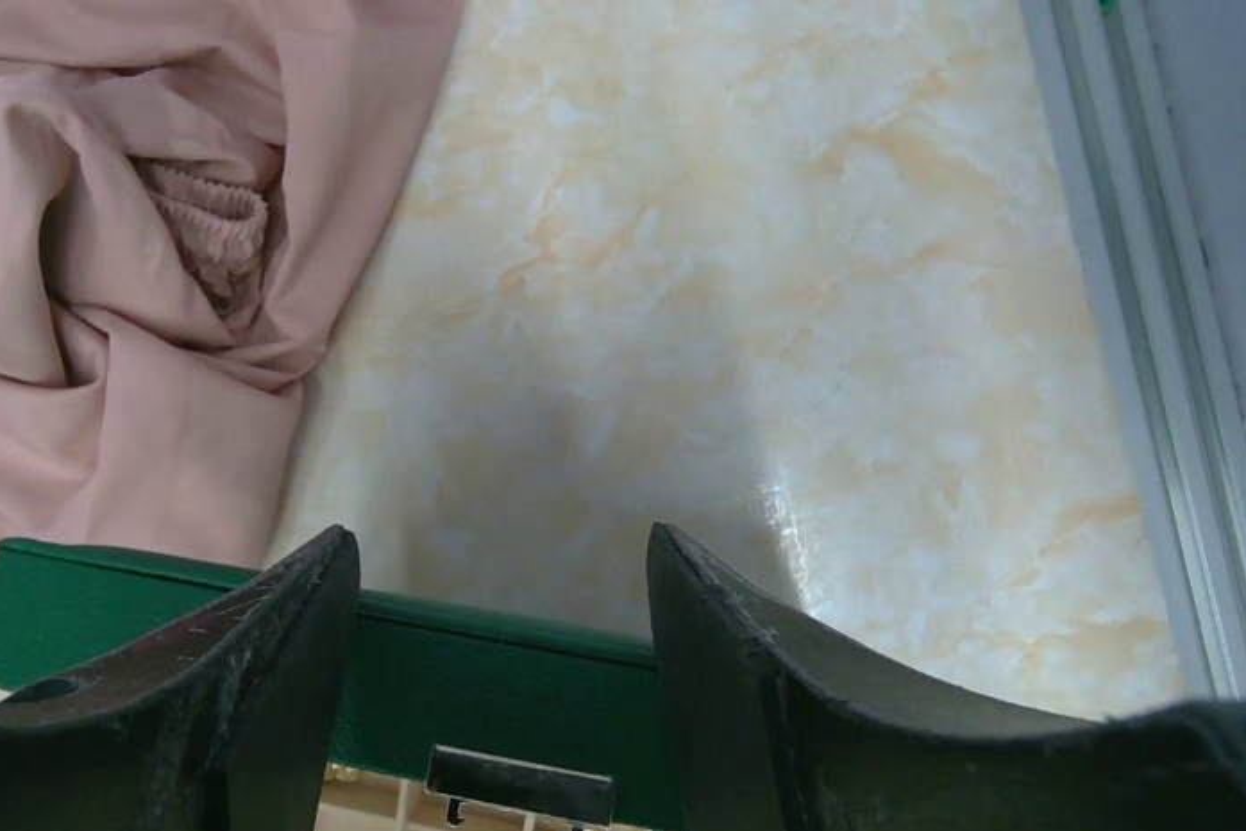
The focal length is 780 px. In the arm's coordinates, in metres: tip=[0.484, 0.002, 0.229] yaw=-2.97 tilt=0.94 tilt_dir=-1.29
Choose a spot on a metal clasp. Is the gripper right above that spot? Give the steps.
Metal clasp: pixel (519, 783)
Spot straight below the gripper: (575, 505)
Error right in the picture ≈ 0.006 m (measured in the arm's xy plane; from this camera angle, the point appears left of the landing spot)
Error up in the picture ≈ -0.041 m
Picture right, in the arm's axes = (cos(yaw), sin(yaw)) = (cos(-2.97), sin(-2.97)) = (-0.985, -0.171)
Picture up, in the arm's axes = (-sin(yaw), cos(yaw)) = (0.171, -0.985)
Move = error right · picture right + error up · picture up = 0.006 · (-0.985, -0.171) + (-0.041) · (0.171, -0.985) = (-0.013, 0.039) m
Target = tip + move = (0.484, 0.002) + (-0.013, 0.039) = (0.471, 0.041) m
Length of the move = √((-0.013)² + 0.039²) = 0.041 m
Lined up (within 0.02 m)? 0.041 ≥ 0.02, so no
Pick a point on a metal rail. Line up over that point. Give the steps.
Metal rail: pixel (1150, 340)
Spot straight below the gripper: (575, 505)
Error right in the picture ≈ 0.245 m
Error up in the picture ≈ 0.073 m
Picture right, in the arm's axes = (cos(yaw), sin(yaw)) = (cos(-2.97), sin(-2.97)) = (-0.985, -0.171)
Picture up, in the arm's axes = (-sin(yaw), cos(yaw)) = (0.171, -0.985)
Move = error right · picture right + error up · picture up = 0.245 · (-0.985, -0.171) + 0.073 · (0.171, -0.985) = (-0.229, -0.114) m
Target = tip + move = (0.484, 0.002) + (-0.229, -0.114) = (0.255, -0.112) m
Length of the move = √((-0.229)² + (-0.114)²) = 0.256 m
Lined up to begin with (within 0.02 m)? 0.256 ≥ 0.02, so no
